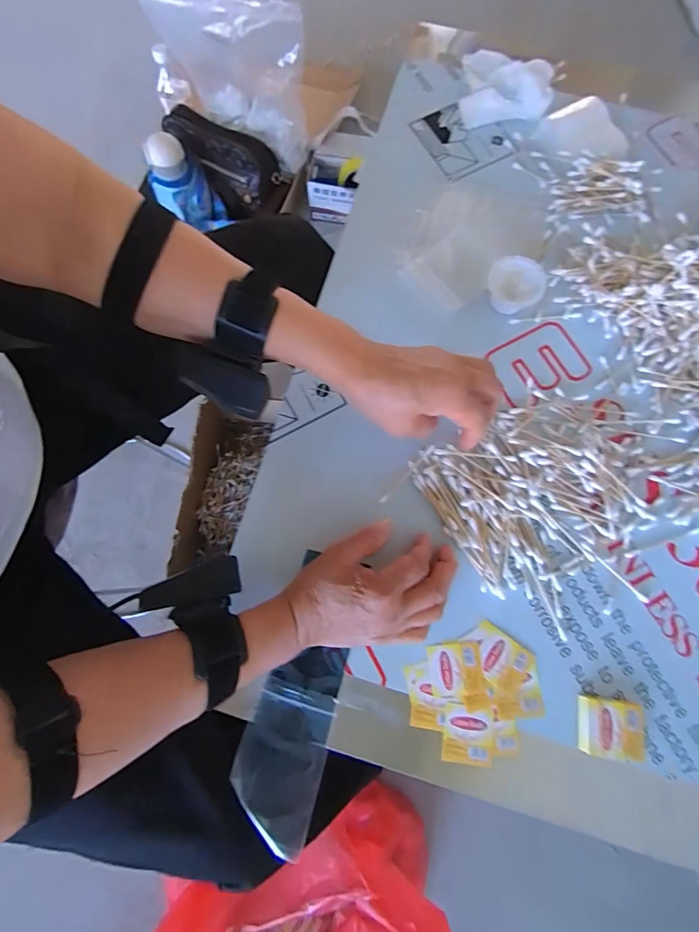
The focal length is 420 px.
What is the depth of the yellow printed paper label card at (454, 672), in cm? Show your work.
Endpoints: (453, 641), (468, 711)
True span ~ 5.9 cm
Span in pixels = sqrt((468 - 453)**2 + (711 - 641)**2) = 72 px
Distance from the camera = focal length * true span / span in pixels = 420 * 5.9 / 72 = 34.4 cm
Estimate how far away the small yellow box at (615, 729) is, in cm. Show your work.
Endpoints: (577, 730), (645, 730)
True span ~ 5.4 cm
Span in pixels = 645 - 577 = 68 px
Distance from the camera = focal length * true span / span in pixels = 420 * 5.4 / 68 = 33.4 cm
